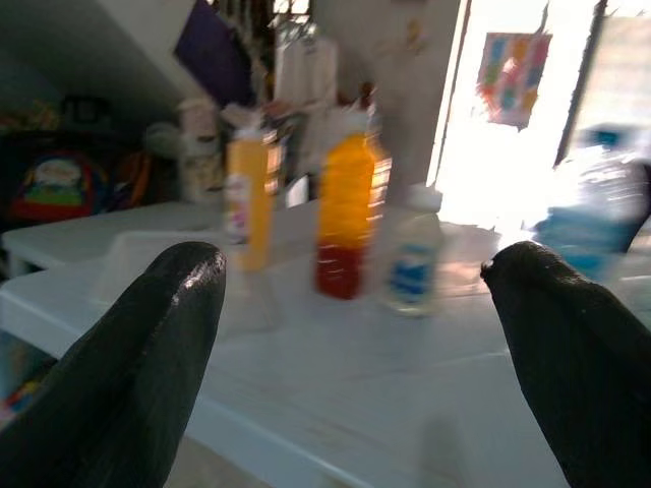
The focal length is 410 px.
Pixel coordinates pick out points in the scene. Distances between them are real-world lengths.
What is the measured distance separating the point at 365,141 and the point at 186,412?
0.364 metres

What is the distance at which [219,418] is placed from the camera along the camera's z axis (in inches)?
10.38

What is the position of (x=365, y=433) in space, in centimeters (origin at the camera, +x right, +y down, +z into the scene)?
(2.7, 11.9, 25.4)

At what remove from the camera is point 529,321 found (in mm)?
83

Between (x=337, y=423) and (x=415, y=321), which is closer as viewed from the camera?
(x=337, y=423)

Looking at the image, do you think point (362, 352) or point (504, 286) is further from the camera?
point (362, 352)

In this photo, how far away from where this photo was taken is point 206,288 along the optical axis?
0.087 meters

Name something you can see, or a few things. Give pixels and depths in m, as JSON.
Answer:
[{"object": "small white bottle", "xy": [411, 267], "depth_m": 0.413}]

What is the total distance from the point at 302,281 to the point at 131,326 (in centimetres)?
38.3

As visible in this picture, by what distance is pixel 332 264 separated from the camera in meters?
0.427

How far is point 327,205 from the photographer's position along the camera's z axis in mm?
428

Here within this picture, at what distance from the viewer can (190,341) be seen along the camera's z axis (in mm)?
78

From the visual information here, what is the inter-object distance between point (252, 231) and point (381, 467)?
0.946 ft

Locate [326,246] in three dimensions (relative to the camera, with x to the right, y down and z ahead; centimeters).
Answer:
(0.3, 0.5, 43.1)

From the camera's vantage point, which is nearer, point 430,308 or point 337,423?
point 337,423

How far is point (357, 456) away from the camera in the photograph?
0.237 metres

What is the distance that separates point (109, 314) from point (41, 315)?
13.65 inches

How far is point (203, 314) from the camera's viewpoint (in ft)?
0.280
